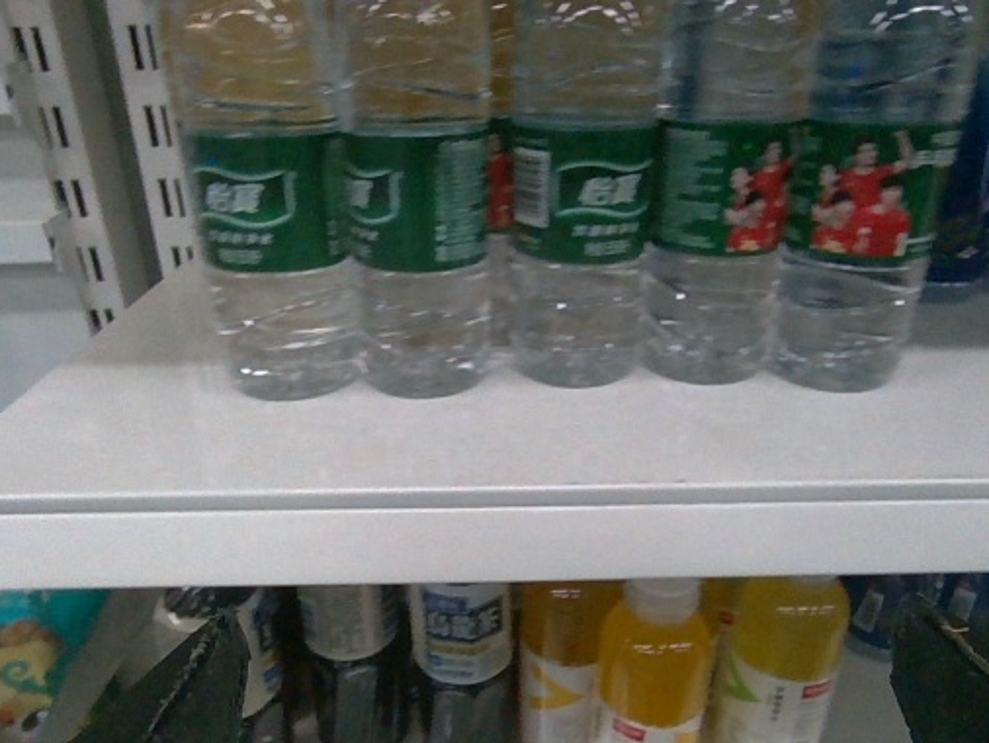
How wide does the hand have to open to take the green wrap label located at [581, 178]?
5.8 centimeters
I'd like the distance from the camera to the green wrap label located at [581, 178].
32.4 centimeters
